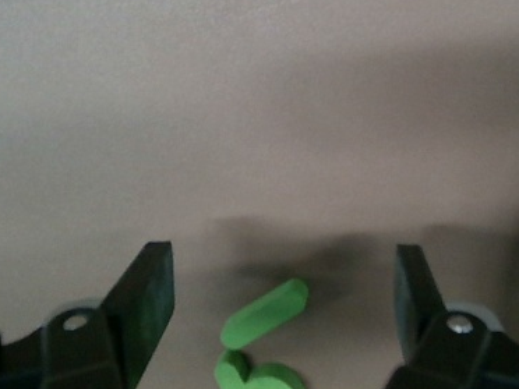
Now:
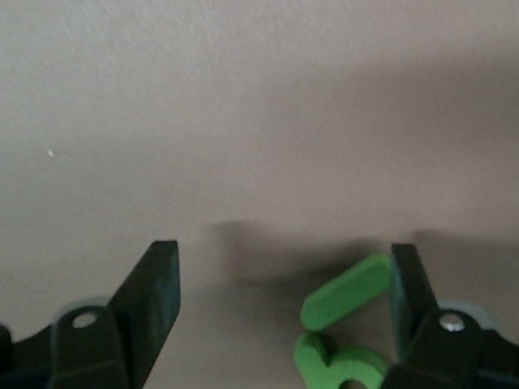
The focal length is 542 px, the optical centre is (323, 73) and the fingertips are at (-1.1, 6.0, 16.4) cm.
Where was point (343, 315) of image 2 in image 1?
[262, 335]
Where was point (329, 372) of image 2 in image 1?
[247, 388]
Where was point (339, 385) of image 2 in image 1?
out of view
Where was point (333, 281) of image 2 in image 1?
[257, 301]
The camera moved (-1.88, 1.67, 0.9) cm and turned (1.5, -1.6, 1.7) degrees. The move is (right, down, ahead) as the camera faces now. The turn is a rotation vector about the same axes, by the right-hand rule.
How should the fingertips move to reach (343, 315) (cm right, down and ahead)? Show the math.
Same point in image 1: (262, 335)
Lens distortion: small
Without the rotation = (262, 335) rotated by (-1.5, 1.6, -1.7) degrees = (285, 354)
Shift in x = 285 - 343 = -58 px
Pixels from centre = 285 - 323 = -38 px
Depth = (focal length * move right - pixels from centre * move ahead) / shift = (542 * (-1.88) - (-38) * 0.9) / (-58) = (-1018.96 - (-34.2)) / (-58) = -984.76 / (-58) = 17.0 cm
Right of the camera = (x - centre x) * depth / focal length = (343 - 323) * 17.0 / 542 = 0.6 cm
Down from the camera = (y - centre y) * depth / focal length = (315 - 73) * 17.0 / 542 = 7.6 cm
Offset = (right, down, depth) - fingertips = (0.6, 7.6, 17.0) - (-1.1, 6.0, 16.4) = (1.7, 1.6, 0.6) cm
Is that point where the fingertips would close? maybe
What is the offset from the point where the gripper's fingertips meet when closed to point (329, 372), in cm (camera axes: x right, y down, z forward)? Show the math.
Same point in image 1: (247, 388)
Lens distortion: small
Without the rotation = (247, 388) rotated by (-1.5, 1.6, -1.7) degrees = (271, 408)
Shift in x = 271 - 329 = -58 px
Pixels from centre = 271 - 323 = -52 px
Depth = (focal length * move right - pixels from centre * move ahead) / shift = (542 * (-1.88) - (-52) * 0.9) / (-58) = (-1018.96 - (-46.8)) / (-58) = -972.16 / (-58) = 16.8 cm
Right of the camera = (x - centre x) * depth / focal length = (329 - 323) * 16.8 / 542 = 0.2 cm
Down from the camera = (y - centre y) * depth / focal length = (372 - 73) * 16.8 / 542 = 9.3 cm
Offset = (right, down, depth) - fingertips = (0.2, 9.3, 16.8) - (-1.1, 6.0, 16.4) = (1.3, 3.3, 0.4) cm
Is that point where the fingertips would close? no
